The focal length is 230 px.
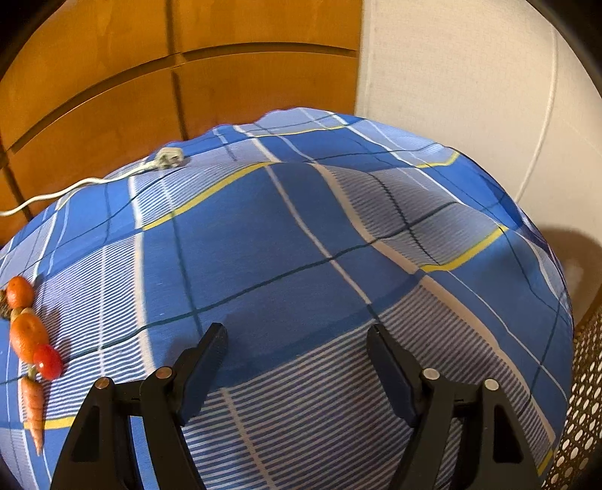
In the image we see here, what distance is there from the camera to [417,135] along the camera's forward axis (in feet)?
1.096

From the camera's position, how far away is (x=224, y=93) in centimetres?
31.5

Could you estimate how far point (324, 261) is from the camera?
0.156m

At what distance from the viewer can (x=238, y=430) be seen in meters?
0.086

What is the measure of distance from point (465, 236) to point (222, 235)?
204 millimetres

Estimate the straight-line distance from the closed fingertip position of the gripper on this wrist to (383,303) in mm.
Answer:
54

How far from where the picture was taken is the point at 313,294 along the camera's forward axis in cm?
13.9

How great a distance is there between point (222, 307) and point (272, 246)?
5.7 centimetres

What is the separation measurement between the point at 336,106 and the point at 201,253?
482 mm

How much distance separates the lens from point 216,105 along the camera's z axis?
324 millimetres

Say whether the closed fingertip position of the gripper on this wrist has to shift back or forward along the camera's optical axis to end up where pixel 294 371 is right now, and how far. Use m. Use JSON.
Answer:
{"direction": "back", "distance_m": 0.021}

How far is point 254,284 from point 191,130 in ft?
1.153

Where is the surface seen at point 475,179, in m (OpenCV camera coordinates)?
(0.271, -0.126, 0.255)

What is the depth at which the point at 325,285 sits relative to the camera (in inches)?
5.62

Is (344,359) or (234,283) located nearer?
(344,359)

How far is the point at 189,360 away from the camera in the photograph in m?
0.079

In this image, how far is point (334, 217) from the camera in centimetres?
18.2

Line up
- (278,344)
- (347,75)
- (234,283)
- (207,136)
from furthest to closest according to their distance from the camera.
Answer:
1. (347,75)
2. (207,136)
3. (234,283)
4. (278,344)

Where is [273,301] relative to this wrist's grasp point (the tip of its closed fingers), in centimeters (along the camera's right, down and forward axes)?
(-1.4, -1.4, 0.7)

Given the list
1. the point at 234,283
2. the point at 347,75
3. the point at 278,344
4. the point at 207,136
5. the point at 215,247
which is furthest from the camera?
the point at 347,75

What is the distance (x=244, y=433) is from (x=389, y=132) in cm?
44.0

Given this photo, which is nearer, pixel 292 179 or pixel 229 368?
pixel 229 368

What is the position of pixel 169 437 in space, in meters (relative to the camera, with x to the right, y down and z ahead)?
(-0.034, 0.047, 0.042)

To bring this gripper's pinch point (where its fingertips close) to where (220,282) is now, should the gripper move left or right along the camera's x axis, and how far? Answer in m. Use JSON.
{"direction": "left", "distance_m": 0.050}

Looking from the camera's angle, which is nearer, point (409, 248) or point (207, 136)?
point (409, 248)

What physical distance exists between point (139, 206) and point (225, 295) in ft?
0.487

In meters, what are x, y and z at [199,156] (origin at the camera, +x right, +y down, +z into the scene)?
(-0.133, -0.147, 0.277)
